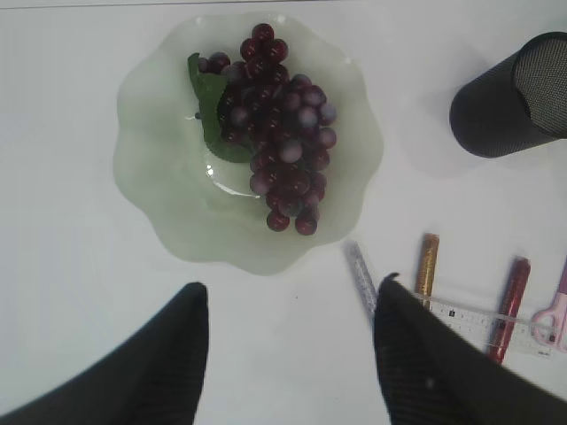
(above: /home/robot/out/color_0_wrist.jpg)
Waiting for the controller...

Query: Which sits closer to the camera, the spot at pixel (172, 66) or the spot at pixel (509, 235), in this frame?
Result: the spot at pixel (172, 66)
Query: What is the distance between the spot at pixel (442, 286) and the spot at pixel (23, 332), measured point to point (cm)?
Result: 37.7 centimetres
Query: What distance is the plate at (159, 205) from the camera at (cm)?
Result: 35.5 centimetres
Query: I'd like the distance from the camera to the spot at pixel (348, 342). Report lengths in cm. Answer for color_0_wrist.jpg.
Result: 40.0 centimetres
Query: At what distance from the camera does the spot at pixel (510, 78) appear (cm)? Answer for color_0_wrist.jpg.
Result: 33.0 centimetres
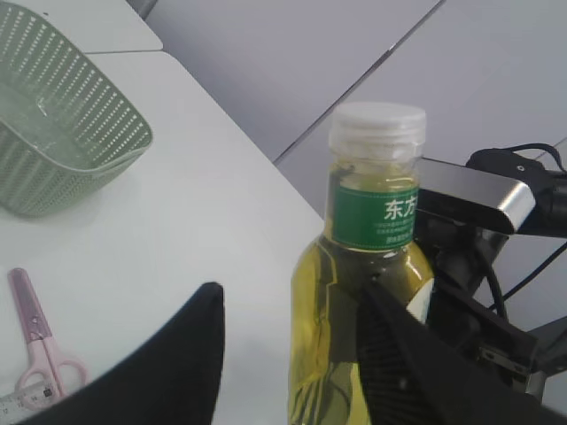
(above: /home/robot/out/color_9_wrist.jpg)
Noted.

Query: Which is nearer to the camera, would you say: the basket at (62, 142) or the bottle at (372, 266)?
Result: the bottle
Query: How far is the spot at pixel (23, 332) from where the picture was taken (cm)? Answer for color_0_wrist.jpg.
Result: 37.9 centimetres
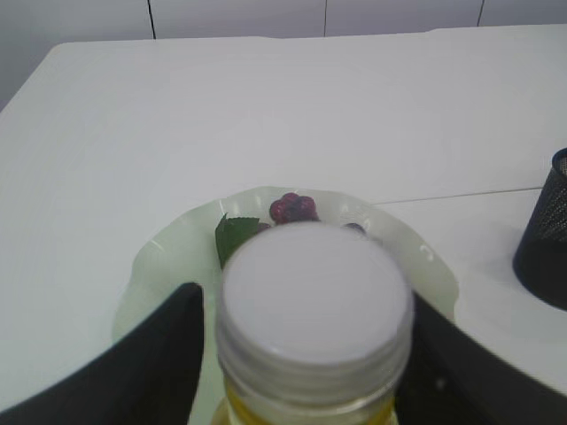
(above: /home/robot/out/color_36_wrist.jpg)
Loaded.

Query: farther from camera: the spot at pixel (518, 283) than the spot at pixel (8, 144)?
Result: no
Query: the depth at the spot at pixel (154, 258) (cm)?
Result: 31.7 centimetres
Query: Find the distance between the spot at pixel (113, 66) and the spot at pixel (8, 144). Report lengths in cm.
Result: 29.6 centimetres
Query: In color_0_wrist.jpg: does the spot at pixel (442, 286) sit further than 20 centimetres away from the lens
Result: yes
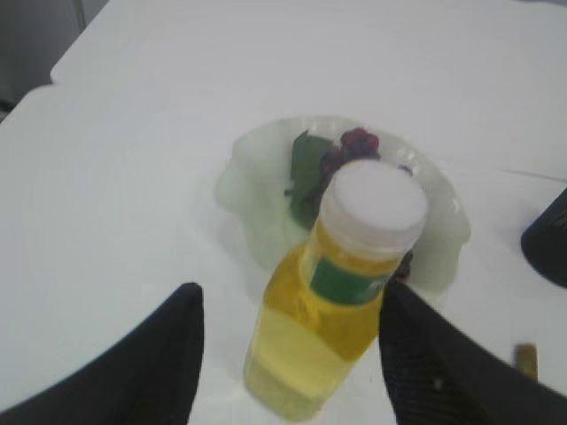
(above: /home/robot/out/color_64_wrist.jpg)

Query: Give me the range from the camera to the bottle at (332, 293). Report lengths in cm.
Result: 19.8 centimetres
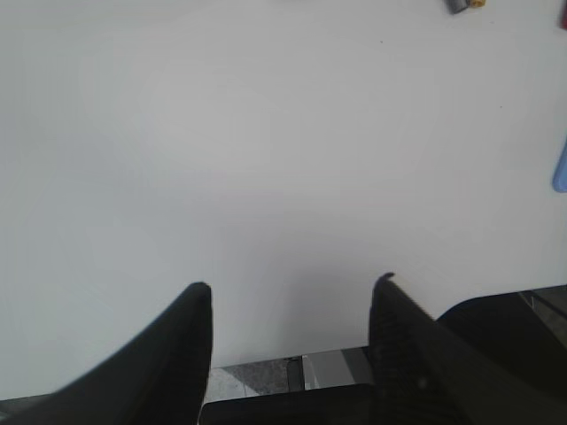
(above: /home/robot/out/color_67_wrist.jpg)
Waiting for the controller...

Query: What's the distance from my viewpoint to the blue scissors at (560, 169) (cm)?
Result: 32.7 centimetres
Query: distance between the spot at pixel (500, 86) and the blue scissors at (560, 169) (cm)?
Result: 7.6 centimetres
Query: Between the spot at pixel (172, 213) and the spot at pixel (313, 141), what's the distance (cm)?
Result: 11.5 centimetres
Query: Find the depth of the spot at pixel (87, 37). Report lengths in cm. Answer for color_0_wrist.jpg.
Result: 40.5 centimetres
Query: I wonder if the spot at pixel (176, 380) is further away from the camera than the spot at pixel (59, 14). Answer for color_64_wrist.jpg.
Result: no
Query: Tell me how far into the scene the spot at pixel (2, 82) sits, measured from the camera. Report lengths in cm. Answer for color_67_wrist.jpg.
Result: 30.3 centimetres
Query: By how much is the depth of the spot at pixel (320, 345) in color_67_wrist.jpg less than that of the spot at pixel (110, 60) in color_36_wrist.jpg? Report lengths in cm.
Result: 49.9 centimetres
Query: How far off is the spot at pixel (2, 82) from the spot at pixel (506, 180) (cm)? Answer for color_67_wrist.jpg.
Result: 36.6 centimetres
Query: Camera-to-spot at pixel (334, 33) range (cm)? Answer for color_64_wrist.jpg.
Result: 70.4 centimetres
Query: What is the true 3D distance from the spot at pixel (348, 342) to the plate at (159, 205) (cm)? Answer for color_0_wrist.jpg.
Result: 20.9 centimetres
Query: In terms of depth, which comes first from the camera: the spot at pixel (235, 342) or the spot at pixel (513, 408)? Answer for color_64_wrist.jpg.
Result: the spot at pixel (513, 408)
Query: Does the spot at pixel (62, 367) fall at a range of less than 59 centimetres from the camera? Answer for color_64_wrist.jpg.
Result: yes
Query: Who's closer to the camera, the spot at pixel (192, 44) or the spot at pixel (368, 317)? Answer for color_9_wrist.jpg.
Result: the spot at pixel (368, 317)
